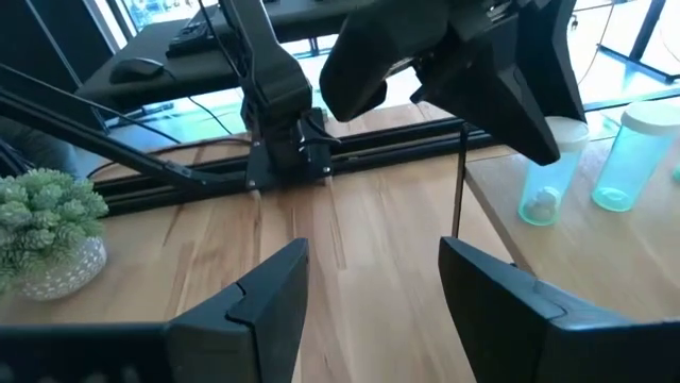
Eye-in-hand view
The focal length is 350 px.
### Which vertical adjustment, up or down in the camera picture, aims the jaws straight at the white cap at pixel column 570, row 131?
up

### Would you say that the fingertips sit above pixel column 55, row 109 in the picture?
no

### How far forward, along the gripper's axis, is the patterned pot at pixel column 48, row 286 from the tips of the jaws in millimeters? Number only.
211

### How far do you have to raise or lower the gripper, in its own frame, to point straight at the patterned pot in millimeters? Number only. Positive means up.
-169

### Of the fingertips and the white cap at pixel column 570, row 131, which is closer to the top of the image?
the white cap at pixel column 570, row 131

